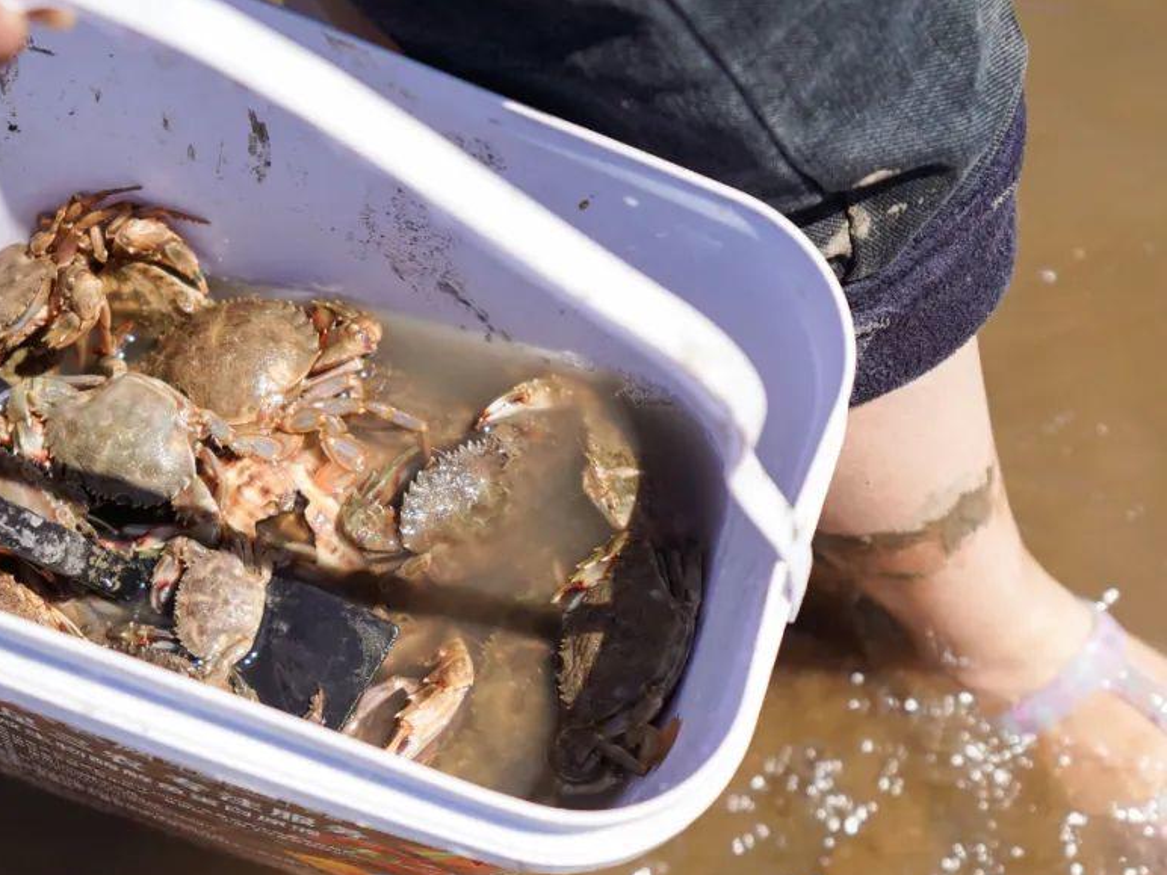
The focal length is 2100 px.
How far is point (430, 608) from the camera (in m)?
0.67
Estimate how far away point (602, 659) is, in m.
0.63
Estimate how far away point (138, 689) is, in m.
0.51
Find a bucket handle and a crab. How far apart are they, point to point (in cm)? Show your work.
Bucket handle: at (389, 154), depth ≈ 47.1 cm
Crab: at (499, 490), depth ≈ 67.0 cm
Difference in the image plane ≈ 9.1 cm
Depth difference = 67.0 − 47.1 = 19.9 cm
Distance = √(difference in the image plane² + depth difference²) = √(9.1² + 19.9²) = 21.9 cm
